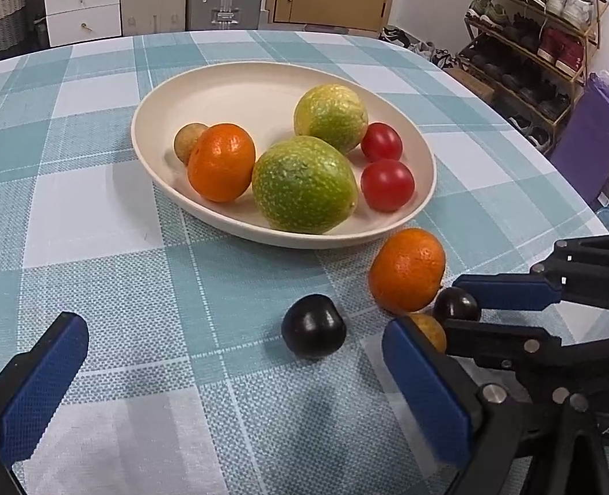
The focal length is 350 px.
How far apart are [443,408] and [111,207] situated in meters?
0.185

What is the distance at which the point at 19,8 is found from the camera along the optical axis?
0.885 meters

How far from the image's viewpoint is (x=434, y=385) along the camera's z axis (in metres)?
0.084

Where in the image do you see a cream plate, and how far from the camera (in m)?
(153, 124), 0.204 m

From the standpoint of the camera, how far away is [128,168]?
198 millimetres

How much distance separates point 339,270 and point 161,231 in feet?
0.314

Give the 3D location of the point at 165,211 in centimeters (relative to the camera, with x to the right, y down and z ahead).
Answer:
(-7.6, -1.9, 18.4)

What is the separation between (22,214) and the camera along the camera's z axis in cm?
15.7

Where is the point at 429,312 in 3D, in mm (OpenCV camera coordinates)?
(67, 35, 177)

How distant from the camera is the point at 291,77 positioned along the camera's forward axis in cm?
28.0

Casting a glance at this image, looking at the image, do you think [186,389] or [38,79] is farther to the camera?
[38,79]

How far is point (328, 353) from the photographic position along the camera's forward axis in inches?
5.59

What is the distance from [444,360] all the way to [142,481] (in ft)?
0.361

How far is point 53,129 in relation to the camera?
20.9 cm

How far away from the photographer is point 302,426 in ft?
0.425

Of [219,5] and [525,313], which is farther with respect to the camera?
[219,5]

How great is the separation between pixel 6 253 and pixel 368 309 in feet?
0.631

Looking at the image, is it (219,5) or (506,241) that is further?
(219,5)
